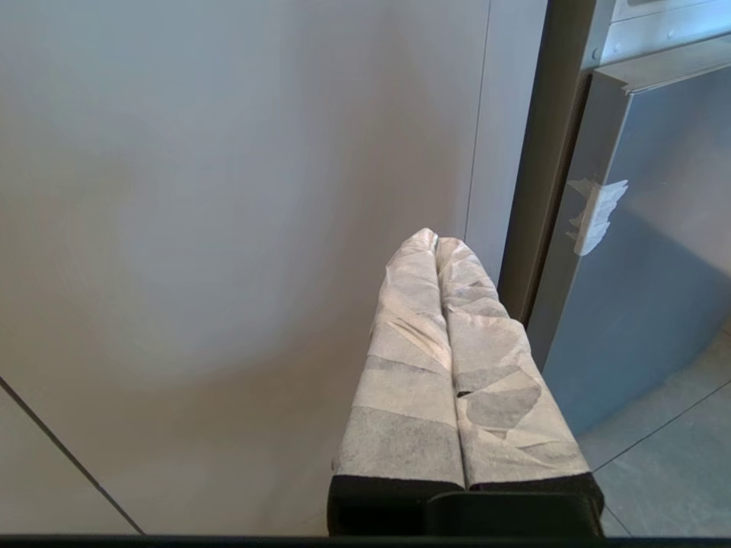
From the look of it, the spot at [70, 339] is 42.0 cm from the camera.
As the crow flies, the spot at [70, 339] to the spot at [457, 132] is 38.9 cm.
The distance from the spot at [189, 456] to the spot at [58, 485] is 12.7 cm.
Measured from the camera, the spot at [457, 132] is 48.1 cm away.
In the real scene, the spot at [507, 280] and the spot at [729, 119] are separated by 32.0 cm, point to point.
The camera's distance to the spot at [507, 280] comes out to 69.2 cm.
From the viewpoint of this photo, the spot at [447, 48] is 42.0 cm away.
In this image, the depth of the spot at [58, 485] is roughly 52.0 cm.
